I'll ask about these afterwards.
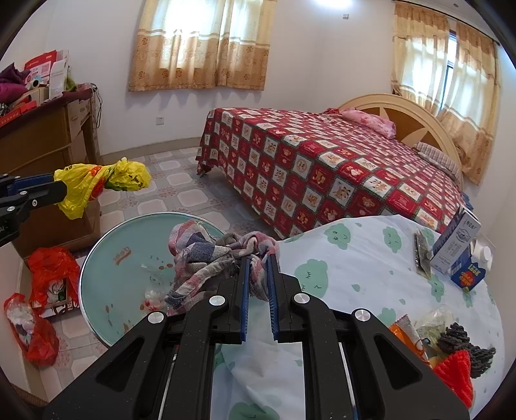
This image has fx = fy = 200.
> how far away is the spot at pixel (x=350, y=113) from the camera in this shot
~72.5 inches
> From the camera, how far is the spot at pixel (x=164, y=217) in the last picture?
~11.3 inches
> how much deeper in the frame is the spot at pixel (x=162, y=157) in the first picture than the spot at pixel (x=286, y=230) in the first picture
~36.0 inches
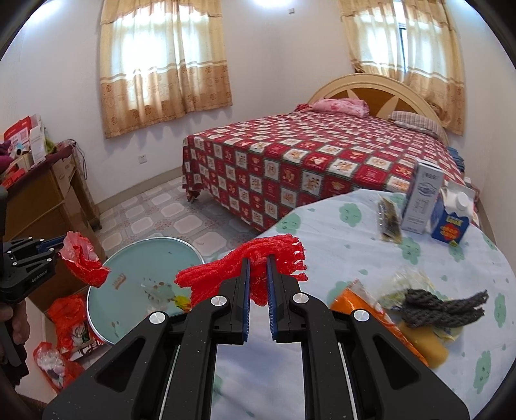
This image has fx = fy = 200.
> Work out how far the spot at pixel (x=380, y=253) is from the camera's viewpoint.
~10.2 inches
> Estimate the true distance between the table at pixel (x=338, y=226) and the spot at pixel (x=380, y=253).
~3.4 inches
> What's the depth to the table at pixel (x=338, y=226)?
~12.5 inches
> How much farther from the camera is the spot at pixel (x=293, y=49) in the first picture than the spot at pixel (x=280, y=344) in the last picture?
70.5 inches
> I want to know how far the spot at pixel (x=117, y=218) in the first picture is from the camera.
~41.5 inches
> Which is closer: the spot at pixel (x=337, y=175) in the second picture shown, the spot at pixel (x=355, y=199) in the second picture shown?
the spot at pixel (x=355, y=199) in the second picture shown
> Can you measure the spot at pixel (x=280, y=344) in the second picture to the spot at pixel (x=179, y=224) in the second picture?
~53.9 inches
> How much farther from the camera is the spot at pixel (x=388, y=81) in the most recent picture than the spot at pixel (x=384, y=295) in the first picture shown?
51.9 inches
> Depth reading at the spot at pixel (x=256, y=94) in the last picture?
~96.9 inches
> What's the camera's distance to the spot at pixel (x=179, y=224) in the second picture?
~55.3 inches
